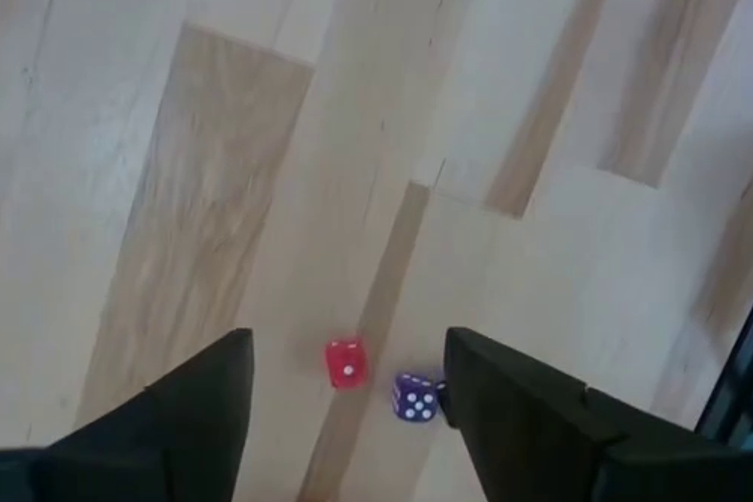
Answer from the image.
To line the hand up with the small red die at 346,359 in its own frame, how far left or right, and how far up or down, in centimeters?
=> right: 0.2 centimeters / down: 3.5 centimeters
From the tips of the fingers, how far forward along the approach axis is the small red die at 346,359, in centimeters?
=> around 5.3 centimeters
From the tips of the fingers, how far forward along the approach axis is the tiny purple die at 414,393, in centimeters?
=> around 5.1 centimeters
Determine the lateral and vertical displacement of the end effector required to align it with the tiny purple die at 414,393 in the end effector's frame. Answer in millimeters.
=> right: 26 millimeters / down: 47 millimeters
